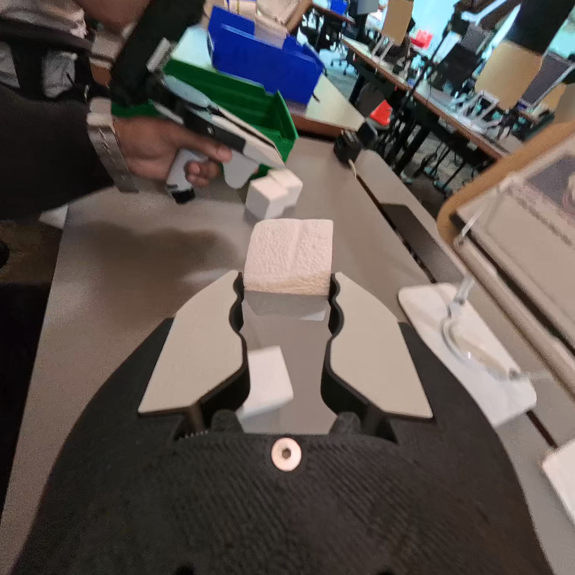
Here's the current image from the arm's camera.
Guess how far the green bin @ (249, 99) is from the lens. Maybe 53.4 cm.
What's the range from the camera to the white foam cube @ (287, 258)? Roughly 13.5 cm from the viewpoint.
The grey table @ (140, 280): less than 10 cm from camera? no
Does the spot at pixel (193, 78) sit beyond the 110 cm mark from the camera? no
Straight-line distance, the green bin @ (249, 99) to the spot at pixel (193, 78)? Close to 11.6 cm.
